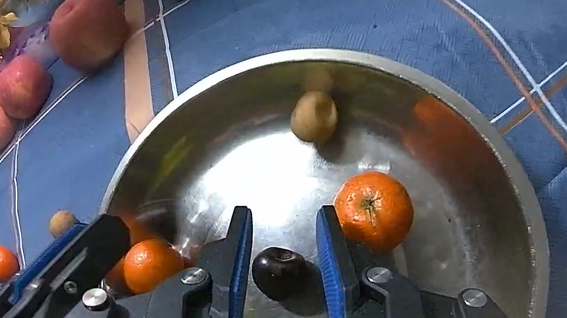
To reach the small dented brown fruit at <314, 115>, which way would the steel bowl at <222, 148> need to slide across the image, right or left? Answer: right
In the camera image, is the dark wrinkled fruit at <280, 270> up or down from the steel bowl at <222, 148>? Answer: down
Looking at this image, is the small dented brown fruit at <314, 115> narrow enough for a gripper whose fingers open to 60 mm? Write 1 for yes and 0 for no. Answer: 1
the move from the small dented brown fruit at <314, 115> to the dark wrinkled fruit at <280, 270> in camera left/right, up/down, forward/back? Give it in millimeters. Roughly is fine. Answer: 17 mm to the left / 71 mm down / 21 mm back
